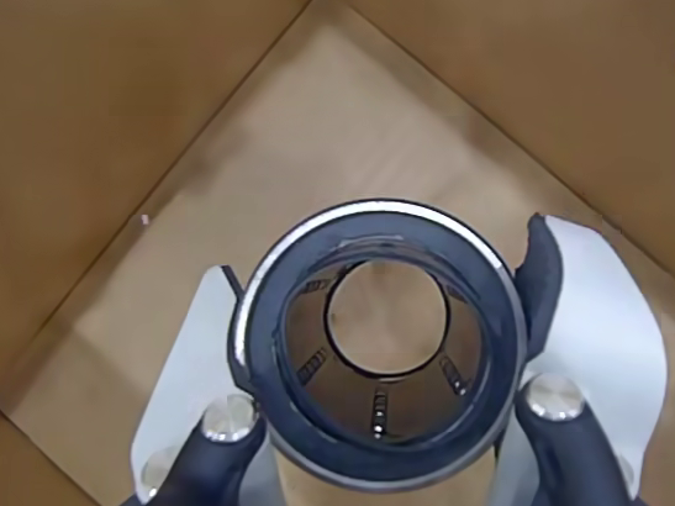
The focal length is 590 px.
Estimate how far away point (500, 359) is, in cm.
9.0
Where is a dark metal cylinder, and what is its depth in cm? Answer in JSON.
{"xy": [267, 353], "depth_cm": 9.8}
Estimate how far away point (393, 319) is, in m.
0.23
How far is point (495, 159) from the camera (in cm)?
22.6
